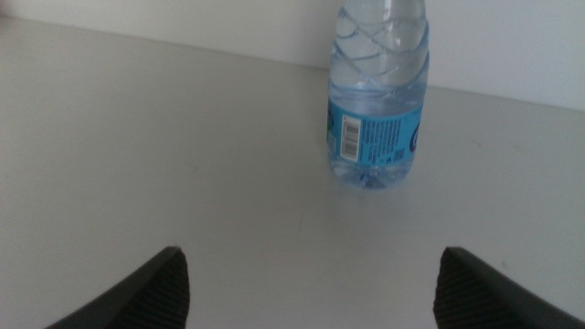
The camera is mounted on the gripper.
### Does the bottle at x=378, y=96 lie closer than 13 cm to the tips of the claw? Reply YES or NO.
NO.

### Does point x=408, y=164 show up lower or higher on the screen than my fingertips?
Higher.

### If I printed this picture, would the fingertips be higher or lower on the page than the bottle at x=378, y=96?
Lower.

